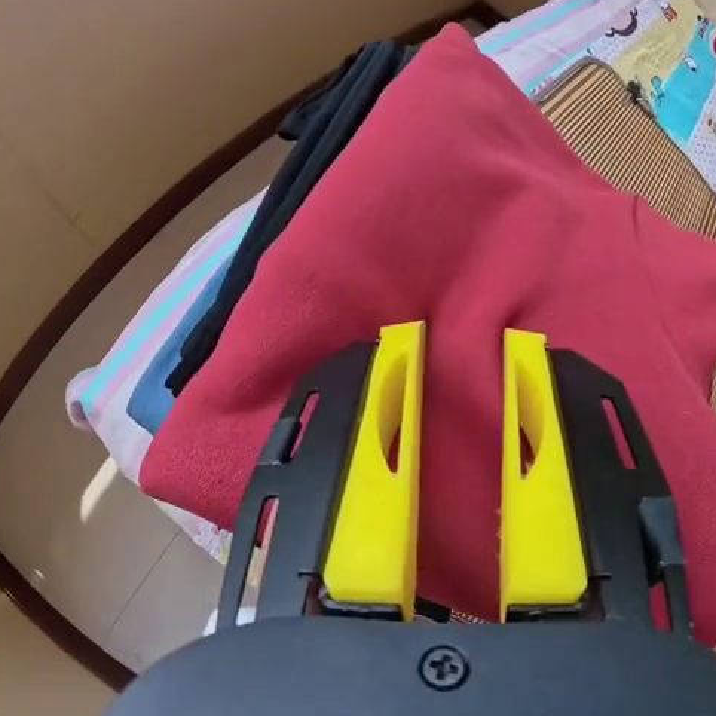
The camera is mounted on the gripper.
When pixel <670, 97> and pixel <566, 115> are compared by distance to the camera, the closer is pixel <566, 115>.
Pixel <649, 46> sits 57 cm from the camera.
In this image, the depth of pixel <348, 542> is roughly 7 cm.
